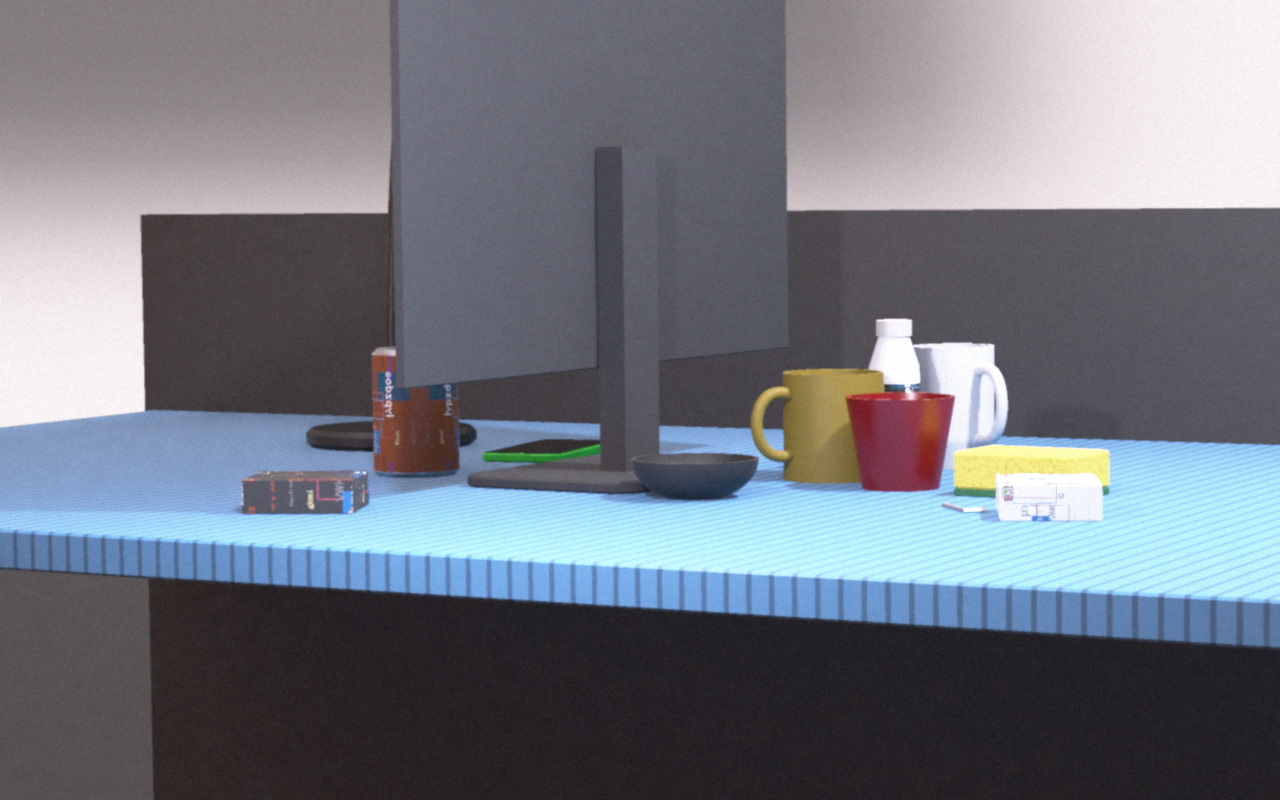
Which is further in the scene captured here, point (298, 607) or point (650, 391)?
point (298, 607)

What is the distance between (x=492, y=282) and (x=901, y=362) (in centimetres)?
38.2

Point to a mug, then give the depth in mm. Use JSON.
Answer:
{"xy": [816, 423], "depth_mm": 2643}

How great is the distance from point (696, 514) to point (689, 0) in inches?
22.41

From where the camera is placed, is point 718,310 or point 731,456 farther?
point 718,310

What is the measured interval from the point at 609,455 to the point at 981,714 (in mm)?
640

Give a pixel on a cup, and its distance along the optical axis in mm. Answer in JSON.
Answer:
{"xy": [900, 439], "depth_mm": 2554}

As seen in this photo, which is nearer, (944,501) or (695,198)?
(944,501)

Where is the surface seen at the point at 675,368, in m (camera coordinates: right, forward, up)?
(0.036, 3.267, 0.032)

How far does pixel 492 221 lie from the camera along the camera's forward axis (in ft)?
8.293

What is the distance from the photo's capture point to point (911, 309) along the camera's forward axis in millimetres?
3135

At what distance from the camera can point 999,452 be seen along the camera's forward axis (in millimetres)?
2513

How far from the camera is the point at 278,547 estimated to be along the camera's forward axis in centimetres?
224.3

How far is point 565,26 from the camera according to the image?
2.612m

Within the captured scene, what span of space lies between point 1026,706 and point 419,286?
3.075 ft

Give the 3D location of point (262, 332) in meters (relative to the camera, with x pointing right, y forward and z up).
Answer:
(-0.416, 3.515, 0.074)

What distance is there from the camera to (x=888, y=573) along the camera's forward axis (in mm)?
2042

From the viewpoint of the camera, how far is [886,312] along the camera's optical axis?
123.94 inches

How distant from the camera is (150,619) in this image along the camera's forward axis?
11.867 feet
